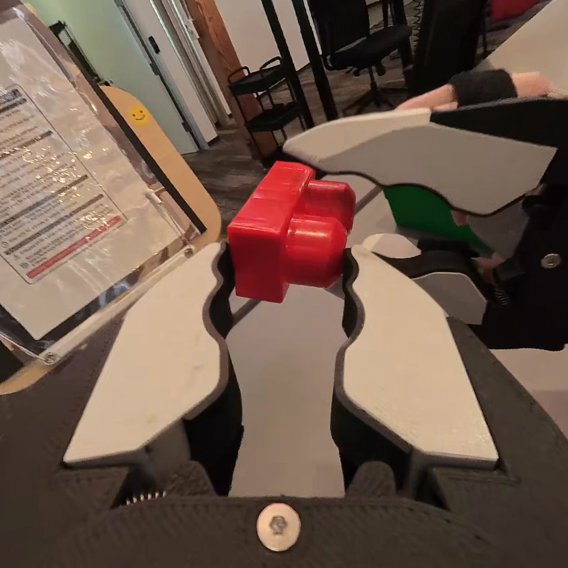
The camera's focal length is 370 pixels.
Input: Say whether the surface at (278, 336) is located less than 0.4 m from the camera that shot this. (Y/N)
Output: N.
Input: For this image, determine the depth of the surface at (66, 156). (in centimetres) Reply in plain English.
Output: The surface at (66, 156) is at a depth of 42 cm.
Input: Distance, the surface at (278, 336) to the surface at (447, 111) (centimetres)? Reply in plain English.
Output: The distance of the surface at (278, 336) from the surface at (447, 111) is about 41 cm.
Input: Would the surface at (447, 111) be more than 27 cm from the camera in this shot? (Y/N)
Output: N.
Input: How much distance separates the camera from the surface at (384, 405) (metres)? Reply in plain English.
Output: The depth of the surface at (384, 405) is 0.07 m.
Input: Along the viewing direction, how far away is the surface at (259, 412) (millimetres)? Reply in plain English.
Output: Relative to the camera, the surface at (259, 412) sits at a depth of 419 mm.
